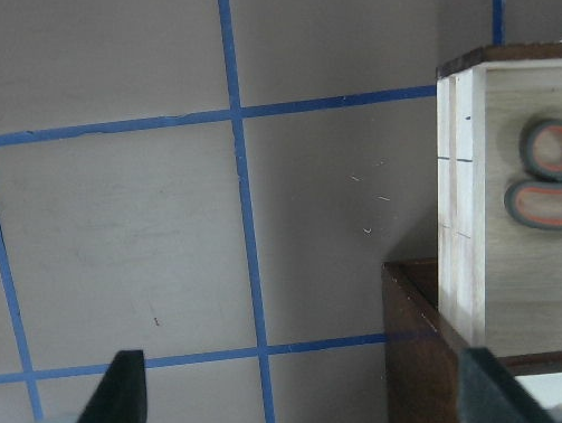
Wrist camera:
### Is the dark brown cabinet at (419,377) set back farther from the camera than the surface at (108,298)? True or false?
False.

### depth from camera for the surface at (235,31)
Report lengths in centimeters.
46.5

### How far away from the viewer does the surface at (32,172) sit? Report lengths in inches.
18.6

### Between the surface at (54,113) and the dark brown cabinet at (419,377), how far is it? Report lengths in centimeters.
39.1

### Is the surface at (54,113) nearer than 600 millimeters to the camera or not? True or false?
True.

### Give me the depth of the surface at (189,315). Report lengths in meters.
0.503

